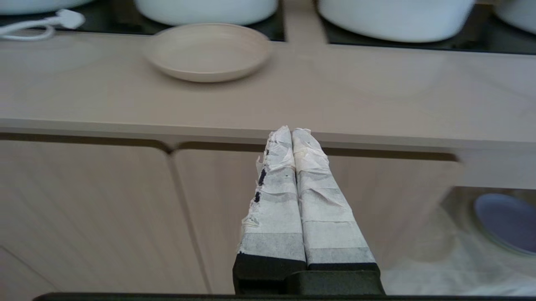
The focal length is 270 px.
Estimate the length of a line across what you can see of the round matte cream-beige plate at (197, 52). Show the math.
Physical size: about 19.8 cm
Edge pixels: (145, 52), (270, 52)
Size in the image = 270 - 145 = 125 px
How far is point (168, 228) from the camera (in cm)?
48.7
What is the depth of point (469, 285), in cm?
67.1
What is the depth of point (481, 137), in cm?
35.0
